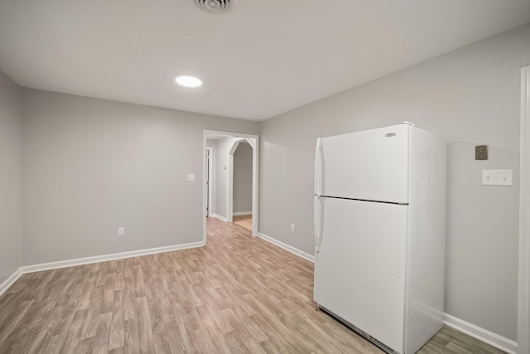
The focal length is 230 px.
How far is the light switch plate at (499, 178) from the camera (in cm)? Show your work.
Edge pixels: (481, 177), (512, 177)
True size: about 23.8 cm
Size in the image = 512 - 481 = 31 px
Distance = focal length * true size / size in the image = 230 * 23.8 / 31 = 176.6 cm
